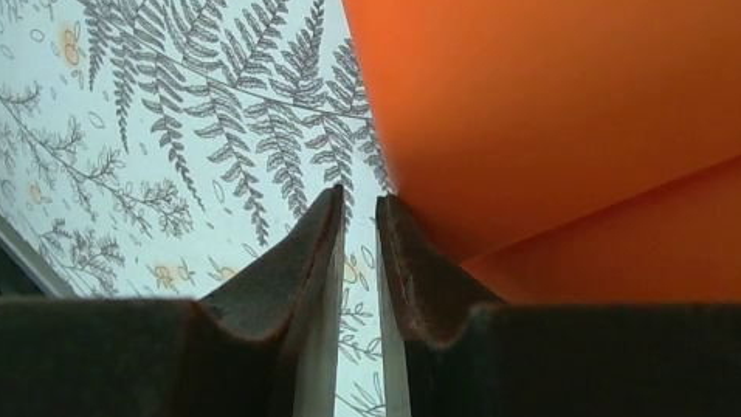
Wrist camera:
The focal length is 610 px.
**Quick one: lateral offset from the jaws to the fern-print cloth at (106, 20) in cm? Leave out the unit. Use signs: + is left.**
9.0

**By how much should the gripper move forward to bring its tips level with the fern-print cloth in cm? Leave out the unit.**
8.5

